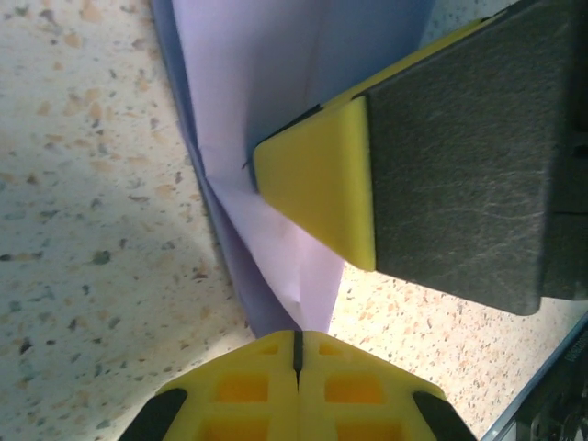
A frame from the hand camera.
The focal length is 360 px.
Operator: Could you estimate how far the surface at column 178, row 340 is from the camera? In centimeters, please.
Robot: about 9.5 centimeters
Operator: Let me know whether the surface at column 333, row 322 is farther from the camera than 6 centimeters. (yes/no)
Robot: yes
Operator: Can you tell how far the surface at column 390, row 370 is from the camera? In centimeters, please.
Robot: about 7.0 centimeters
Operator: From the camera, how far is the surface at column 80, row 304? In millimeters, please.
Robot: about 80 millimeters
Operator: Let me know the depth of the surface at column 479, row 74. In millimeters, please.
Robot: about 58 millimeters
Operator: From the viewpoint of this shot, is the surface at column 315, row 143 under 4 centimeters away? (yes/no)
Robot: no
